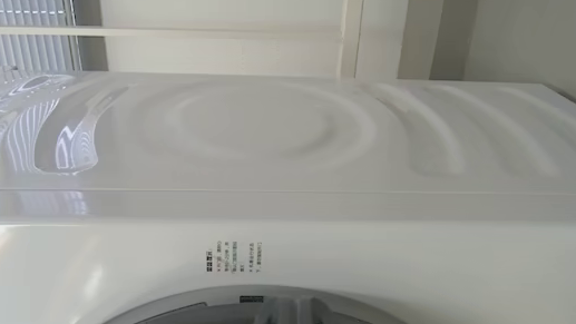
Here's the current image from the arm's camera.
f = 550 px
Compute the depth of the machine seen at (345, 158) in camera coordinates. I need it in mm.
Approximately 513 millimetres
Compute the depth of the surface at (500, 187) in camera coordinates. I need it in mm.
Approximately 474 millimetres
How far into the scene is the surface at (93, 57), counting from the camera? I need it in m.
Approximately 1.084 metres
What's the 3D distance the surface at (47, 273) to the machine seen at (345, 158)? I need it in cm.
Approximately 27.7 centimetres
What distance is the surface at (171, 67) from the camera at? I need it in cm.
Approximately 109.2 centimetres
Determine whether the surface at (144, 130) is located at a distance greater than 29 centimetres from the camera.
Yep
